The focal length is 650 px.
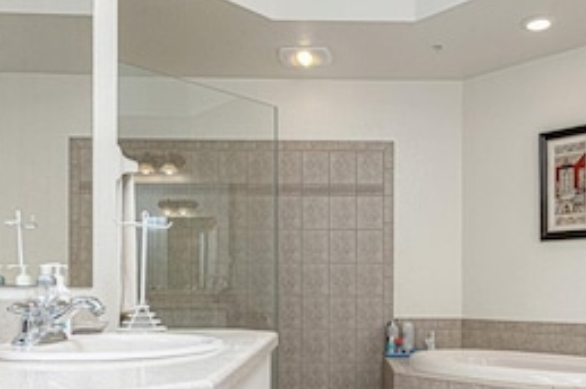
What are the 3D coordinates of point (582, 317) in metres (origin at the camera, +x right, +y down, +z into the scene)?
(1.61, 0.68, 3.42)

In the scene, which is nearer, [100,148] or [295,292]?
[100,148]

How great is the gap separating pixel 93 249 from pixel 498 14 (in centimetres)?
235

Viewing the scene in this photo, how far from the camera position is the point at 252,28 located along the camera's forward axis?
3.56m

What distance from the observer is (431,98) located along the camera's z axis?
4240 mm

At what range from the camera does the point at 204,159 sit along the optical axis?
355 cm

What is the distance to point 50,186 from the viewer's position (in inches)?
66.4

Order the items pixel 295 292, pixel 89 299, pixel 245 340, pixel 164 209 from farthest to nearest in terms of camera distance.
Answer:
pixel 295 292, pixel 164 209, pixel 245 340, pixel 89 299

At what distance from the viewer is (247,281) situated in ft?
11.7

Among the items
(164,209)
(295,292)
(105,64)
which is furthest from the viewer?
(295,292)

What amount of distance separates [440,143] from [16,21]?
2999 millimetres

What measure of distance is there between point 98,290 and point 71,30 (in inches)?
27.4

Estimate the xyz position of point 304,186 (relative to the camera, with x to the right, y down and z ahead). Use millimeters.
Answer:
(88, -30, 4160)

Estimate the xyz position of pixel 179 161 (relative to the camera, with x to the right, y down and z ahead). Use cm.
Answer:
(-55, -14, 346)

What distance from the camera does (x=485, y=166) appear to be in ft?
13.3

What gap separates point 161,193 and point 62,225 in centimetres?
164

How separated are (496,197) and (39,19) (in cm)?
293

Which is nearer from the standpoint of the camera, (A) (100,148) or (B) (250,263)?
(A) (100,148)

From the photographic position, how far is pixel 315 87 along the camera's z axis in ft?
14.0

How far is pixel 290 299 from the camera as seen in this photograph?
403 centimetres

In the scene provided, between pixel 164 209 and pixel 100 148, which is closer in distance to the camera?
pixel 100 148

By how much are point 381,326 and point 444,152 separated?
1.18 metres

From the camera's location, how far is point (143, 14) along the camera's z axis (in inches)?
137
